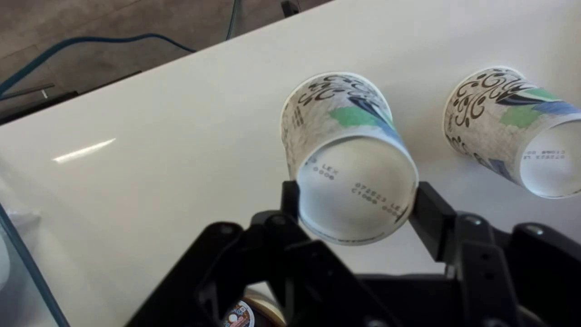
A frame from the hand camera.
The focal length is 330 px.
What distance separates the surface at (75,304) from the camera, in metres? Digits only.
0.461
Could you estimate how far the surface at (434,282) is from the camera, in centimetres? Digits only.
9.4
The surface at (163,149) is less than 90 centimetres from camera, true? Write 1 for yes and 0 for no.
1
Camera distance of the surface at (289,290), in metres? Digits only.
0.103
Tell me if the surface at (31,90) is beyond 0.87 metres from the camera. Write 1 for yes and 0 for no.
1
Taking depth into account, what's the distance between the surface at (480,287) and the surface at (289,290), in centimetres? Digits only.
5.3
